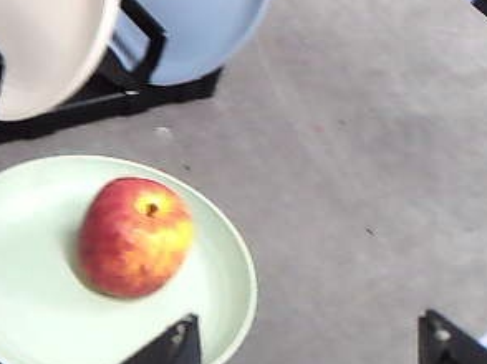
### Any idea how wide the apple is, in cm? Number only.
6.7

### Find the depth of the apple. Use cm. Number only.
47.1

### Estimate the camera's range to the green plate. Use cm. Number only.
47.7

